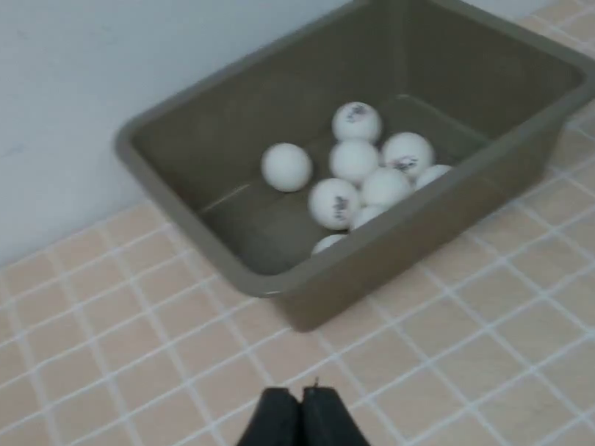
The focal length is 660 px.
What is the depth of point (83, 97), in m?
0.52
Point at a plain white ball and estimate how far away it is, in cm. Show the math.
Position in the image: (352, 160)
Edge pixels: (346, 180), (362, 140)
Apparent span = sqrt((362 - 346)**2 + (180 - 140)**2) = 43 px
Physical span ~ 3.5 cm
Distance from the camera = focal length * physical span / apparent span = 660 * 3.5 / 43 = 53.7 cm
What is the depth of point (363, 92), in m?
0.59
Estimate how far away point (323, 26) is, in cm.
53.6
